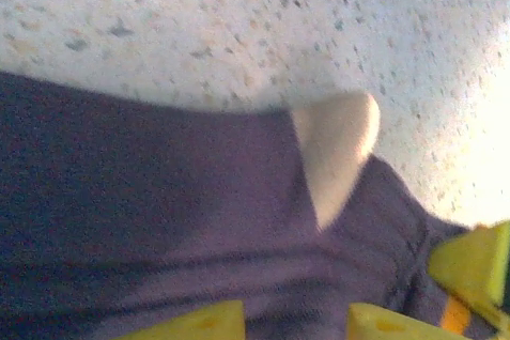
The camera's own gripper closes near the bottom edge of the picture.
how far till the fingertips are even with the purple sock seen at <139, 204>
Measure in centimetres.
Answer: 2.8 centimetres from the fingertips.
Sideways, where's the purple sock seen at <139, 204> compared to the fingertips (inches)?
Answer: Estimate: 1.7 inches to the left.
